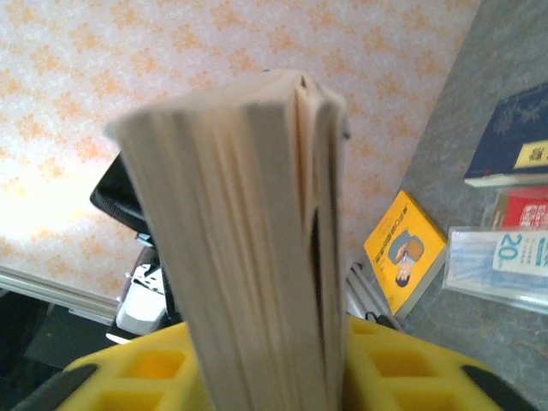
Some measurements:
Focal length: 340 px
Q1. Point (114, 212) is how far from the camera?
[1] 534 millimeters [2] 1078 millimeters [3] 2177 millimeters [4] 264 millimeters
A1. [4]

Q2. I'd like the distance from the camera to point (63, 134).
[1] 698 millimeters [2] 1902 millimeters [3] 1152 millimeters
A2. [1]

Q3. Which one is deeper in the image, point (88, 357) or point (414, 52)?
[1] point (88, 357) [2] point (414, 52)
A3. [2]

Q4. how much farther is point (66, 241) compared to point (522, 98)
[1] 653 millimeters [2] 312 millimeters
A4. [2]

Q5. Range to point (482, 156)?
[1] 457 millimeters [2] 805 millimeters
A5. [1]

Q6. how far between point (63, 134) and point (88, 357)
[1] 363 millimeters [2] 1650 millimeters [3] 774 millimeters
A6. [3]

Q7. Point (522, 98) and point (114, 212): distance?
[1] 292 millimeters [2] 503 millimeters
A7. [2]

